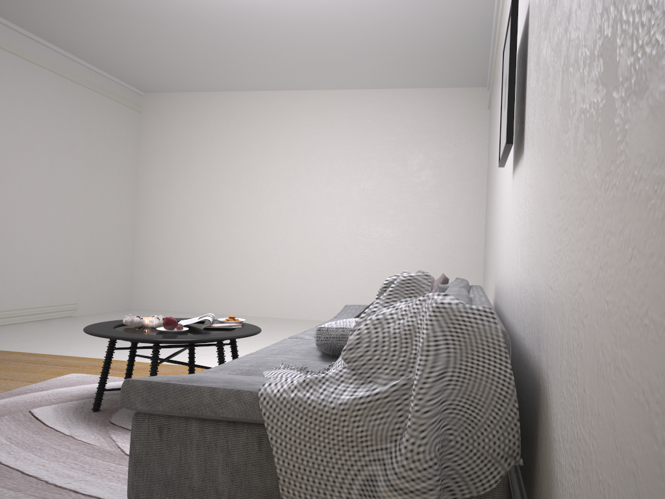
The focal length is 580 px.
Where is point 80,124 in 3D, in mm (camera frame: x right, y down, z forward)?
(-3475, -1589, 7277)

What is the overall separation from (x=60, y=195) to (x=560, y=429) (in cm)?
711

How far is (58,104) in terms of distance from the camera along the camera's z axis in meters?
6.88

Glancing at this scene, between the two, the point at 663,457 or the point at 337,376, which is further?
the point at 337,376

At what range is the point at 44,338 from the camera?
5434 millimetres

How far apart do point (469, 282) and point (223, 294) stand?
347 centimetres

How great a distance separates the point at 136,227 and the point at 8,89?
2821mm

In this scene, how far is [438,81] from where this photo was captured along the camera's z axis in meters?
7.45

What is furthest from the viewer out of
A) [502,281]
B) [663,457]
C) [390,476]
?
[502,281]

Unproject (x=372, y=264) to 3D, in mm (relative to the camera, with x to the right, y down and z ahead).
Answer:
(231, 191, 7849)

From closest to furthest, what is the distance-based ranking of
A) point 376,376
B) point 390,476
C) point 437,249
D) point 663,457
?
point 663,457
point 390,476
point 376,376
point 437,249

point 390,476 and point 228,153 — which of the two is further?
point 228,153

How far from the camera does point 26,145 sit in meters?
6.40

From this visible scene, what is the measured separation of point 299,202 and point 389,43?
2693mm

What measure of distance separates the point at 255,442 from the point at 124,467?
0.96 meters

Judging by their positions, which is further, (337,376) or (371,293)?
(371,293)

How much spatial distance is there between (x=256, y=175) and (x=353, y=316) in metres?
4.51

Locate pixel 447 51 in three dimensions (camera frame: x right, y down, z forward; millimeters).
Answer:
(1012, -2201, 6363)

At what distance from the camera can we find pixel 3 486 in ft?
6.65

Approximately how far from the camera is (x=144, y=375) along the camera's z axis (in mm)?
3959

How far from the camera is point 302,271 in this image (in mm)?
8038

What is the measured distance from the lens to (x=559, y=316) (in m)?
1.23

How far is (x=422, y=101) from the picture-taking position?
25.5 feet
